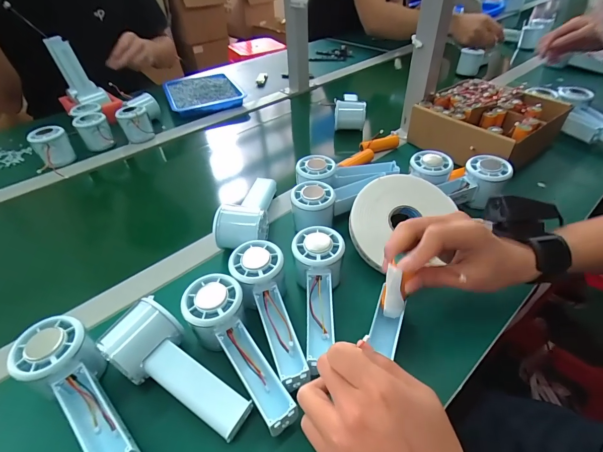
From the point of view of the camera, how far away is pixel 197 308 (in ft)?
0.994

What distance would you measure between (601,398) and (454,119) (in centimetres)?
86.6

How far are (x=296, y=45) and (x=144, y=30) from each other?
0.488 metres

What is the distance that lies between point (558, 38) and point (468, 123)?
436mm

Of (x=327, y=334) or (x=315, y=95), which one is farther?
(x=315, y=95)

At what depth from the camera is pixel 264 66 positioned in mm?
981

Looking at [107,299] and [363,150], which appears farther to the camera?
[363,150]

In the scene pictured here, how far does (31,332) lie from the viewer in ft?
0.947

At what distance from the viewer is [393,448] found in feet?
0.638

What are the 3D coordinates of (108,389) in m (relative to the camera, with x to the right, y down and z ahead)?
(-0.178, 0.151, 0.299)

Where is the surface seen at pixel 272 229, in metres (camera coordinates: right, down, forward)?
(-0.042, 0.005, 0.465)

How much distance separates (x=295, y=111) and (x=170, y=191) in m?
0.697

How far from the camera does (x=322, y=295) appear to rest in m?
0.354

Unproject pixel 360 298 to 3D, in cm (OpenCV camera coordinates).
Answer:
(7.2, 8.8, 39.4)

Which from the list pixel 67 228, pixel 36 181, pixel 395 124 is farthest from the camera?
pixel 395 124

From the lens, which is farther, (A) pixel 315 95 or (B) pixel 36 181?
(A) pixel 315 95

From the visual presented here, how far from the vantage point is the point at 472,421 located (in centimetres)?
37.9

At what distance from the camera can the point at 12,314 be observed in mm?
928

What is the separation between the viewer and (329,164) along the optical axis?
1.546ft

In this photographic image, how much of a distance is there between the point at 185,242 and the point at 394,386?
1.357m

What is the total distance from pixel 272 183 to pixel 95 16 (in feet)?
2.388

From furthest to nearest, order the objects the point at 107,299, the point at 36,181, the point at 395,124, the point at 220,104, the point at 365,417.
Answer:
the point at 395,124 → the point at 220,104 → the point at 36,181 → the point at 107,299 → the point at 365,417

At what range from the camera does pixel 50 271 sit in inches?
38.35
